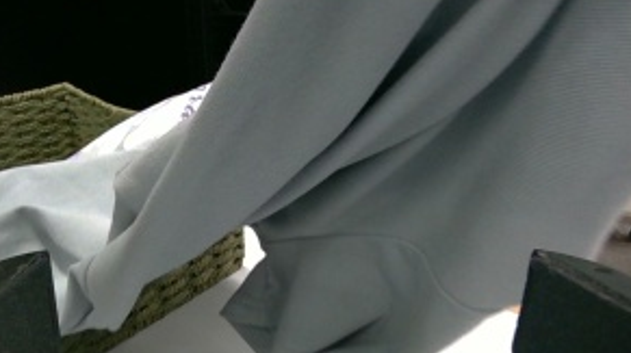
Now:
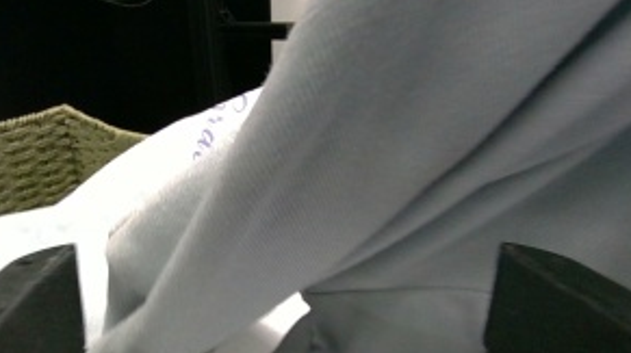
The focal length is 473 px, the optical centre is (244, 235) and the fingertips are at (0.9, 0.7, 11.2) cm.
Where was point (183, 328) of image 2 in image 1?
[162, 242]
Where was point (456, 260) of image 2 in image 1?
[367, 212]
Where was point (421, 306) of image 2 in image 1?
[344, 249]
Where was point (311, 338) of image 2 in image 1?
[266, 279]
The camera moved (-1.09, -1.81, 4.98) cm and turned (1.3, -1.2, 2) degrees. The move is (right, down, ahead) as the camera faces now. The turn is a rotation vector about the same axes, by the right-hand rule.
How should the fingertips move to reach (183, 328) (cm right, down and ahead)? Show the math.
Same point in image 1: (162, 242)
Lens distortion: small
With the camera's turn undone = (162, 242) rotated by (-1.3, 1.2, -2) degrees = (173, 255)
Parallax in y = 255 - 328 = -73 px
Pixels from centre = 255 - 235 = 20 px
Depth = (focal length * move down - pixels from centre * move ahead) / parallax = (473 * (-1.81) - 20 * 4.98) / (-73) = (-856.13 - 99.6) / (-73) = -955.73 / (-73) = 13.1 cm
Right of the camera = (x - centre x) * depth / focal length = (183 - 244) * 13.1 / 473 = -1.7 cm
Down from the camera = (y - centre y) * depth / focal length = (328 - 235) * 13.1 / 473 = 2.6 cm
From the fingertips = (right, down, depth) - fingertips = (-1.7, 2.6, 13.1) - (0.9, 0.7, 11.2) = (-2.6, 1.9, 1.9) cm
Between the fingers? no
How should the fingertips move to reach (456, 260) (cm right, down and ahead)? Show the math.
Same point in image 1: (367, 212)
Lens distortion: small
With the camera's turn undone = (367, 212) rotated by (-1.3, 1.2, -2) degrees = (377, 218)
Parallax in x = 377 - 456 = -79 px
Pixels from centre = 377 - 244 = 133 px
Depth = (focal length * move right - pixels from centre * move ahead) / parallax = (473 * (-1.09) - 133 * 4.98) / (-79) = (-515.57 - 662.34) / (-79) = -1177.91 / (-79) = 14.9 cm
Right of the camera = (x - centre x) * depth / focal length = (456 - 244) * 14.9 / 473 = 6.7 cm
Down from the camera = (y - centre y) * depth / focal length = (260 - 235) * 14.9 / 473 = 0.8 cm
From the fingertips = (right, down, depth) - fingertips = (6.7, 0.8, 14.9) - (0.9, 0.7, 11.2) = (5.8, 0.1, 3.7) cm
Between the fingers? no
